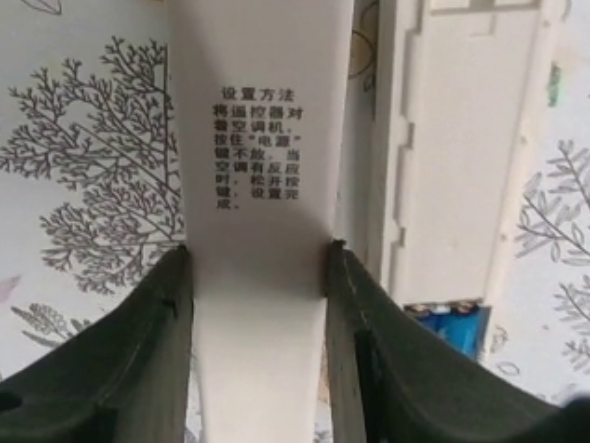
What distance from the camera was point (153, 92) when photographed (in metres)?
0.155

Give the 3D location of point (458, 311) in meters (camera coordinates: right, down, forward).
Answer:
(0.038, 0.021, 0.172)

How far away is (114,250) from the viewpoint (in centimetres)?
18.6

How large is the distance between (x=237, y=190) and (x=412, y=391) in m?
0.064

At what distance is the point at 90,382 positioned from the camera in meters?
0.081

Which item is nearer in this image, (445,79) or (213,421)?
(445,79)

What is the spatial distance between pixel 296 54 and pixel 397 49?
21 mm

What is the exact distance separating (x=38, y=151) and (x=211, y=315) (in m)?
0.054

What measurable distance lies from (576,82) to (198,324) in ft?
0.321

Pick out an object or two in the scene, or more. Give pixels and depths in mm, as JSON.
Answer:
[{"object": "remote control", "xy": [464, 127], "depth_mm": 136}, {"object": "white back cover", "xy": [254, 164], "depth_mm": 129}]

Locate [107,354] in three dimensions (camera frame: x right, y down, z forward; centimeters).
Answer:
(-2.3, 1.6, 9.0)

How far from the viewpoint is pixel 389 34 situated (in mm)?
128

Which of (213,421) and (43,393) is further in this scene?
(213,421)

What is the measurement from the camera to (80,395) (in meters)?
0.076

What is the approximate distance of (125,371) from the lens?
85 mm

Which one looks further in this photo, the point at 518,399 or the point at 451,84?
the point at 451,84

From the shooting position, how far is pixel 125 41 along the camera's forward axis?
5.75 inches

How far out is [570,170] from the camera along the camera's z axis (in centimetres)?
17.7
